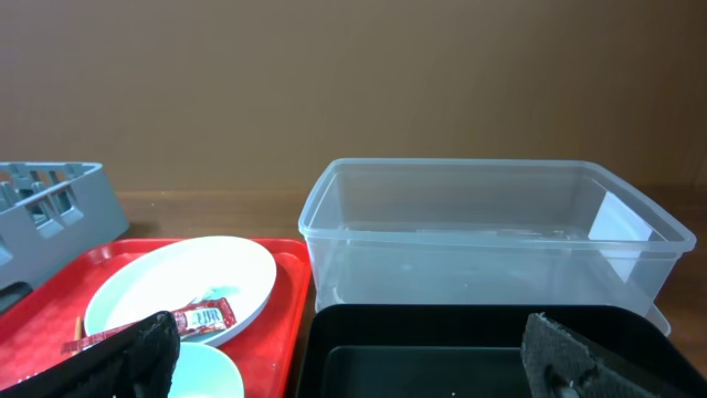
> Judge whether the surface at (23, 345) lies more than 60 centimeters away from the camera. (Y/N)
N.
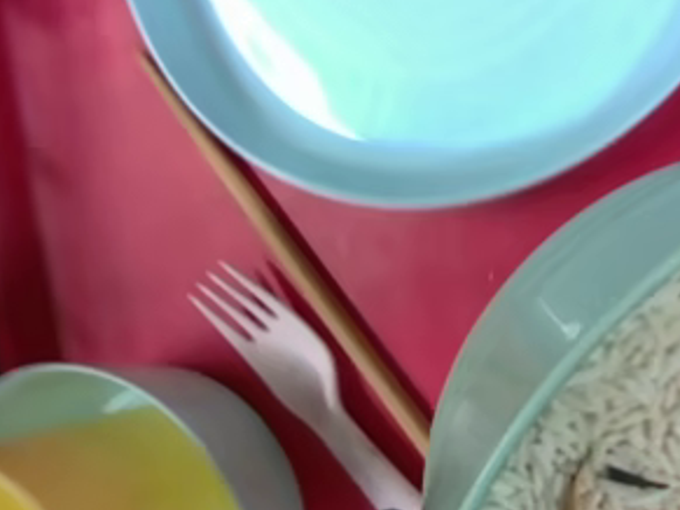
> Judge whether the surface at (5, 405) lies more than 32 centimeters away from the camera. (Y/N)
N.
